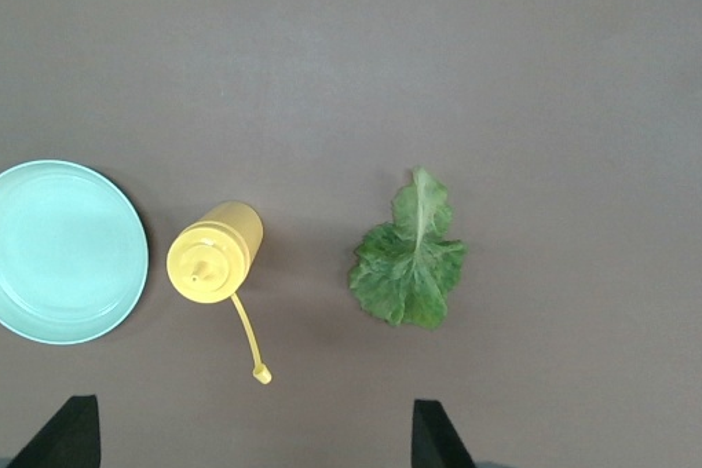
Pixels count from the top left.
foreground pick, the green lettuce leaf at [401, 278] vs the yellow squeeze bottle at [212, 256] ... yellow squeeze bottle
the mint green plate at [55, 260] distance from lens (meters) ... 0.577
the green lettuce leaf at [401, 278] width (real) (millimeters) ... 106
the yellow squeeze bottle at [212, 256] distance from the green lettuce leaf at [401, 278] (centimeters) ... 23.9
